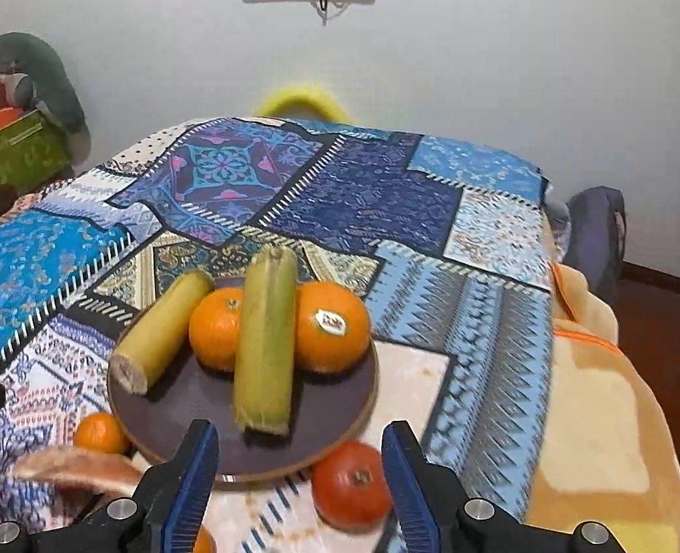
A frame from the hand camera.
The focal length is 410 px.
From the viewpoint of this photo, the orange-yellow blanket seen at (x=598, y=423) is 10.2 inches away.
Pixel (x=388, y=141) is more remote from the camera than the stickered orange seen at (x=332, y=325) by 13.5 inches.
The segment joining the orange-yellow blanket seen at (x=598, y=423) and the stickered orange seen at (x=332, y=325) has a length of 8.9 inches.
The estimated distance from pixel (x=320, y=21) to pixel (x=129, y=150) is 34.6 inches.
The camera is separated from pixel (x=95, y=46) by 45.3 inches.
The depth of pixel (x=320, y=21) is 43.6 inches.
